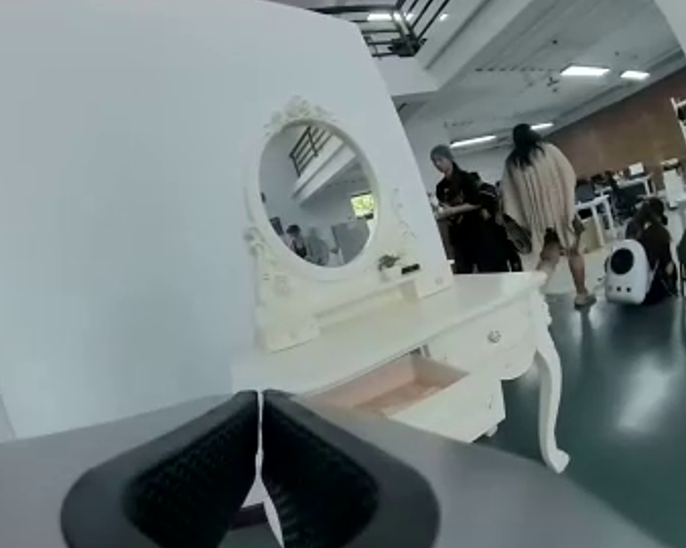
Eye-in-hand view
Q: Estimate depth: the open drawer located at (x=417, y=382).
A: 812 millimeters.
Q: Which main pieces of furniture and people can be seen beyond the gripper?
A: A white vanity with a mirror, and several people
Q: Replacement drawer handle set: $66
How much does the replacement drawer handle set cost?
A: $66
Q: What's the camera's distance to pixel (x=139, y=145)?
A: 900 millimeters.
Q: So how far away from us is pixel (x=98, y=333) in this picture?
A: 855 millimeters.
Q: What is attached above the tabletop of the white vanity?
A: An oval mirror
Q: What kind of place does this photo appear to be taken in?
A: A large indoor workspace
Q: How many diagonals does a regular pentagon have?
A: Five
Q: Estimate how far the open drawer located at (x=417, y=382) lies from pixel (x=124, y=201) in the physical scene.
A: 1110 millimeters.
